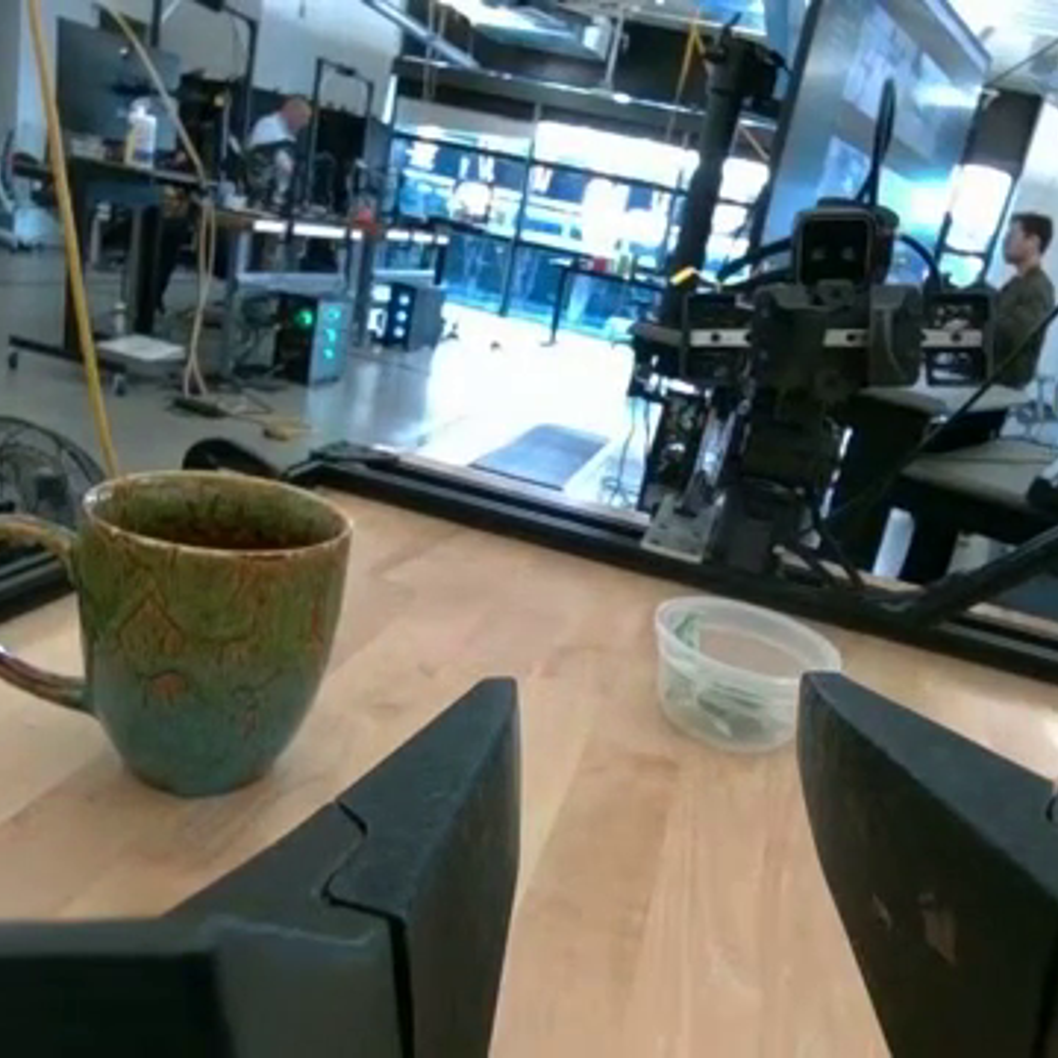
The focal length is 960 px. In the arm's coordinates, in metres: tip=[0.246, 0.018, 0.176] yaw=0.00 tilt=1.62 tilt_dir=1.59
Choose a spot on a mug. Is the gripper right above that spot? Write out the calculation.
Mug: at (201, 556)
Spot straight below the gripper: below the picture
Error right in the picture ≈ -0.129 m
Error up in the picture ≈ 0.225 m
Picture right, in the arm's axes = (cos(yaw), sin(yaw)) = (cos(0.00), sin(0.00)) = (1.000, 0.000)
Picture up, in the arm's axes = (-sin(yaw), cos(yaw)) = (0.000, 1.000)
Move = error right × picture right + error up × picture up = -0.129 × (1.000, 0.000) + 0.225 × (0.000, 1.000) = (-0.129, 0.225) m
Target = tip + move = (0.246, 0.018) + (-0.129, 0.225) = (0.117, 0.243) m
Distance to move = √((-0.129)² + 0.225²) = 0.259 m
Lined up (within 0.02 m)? 0.259 ≥ 0.02, so no
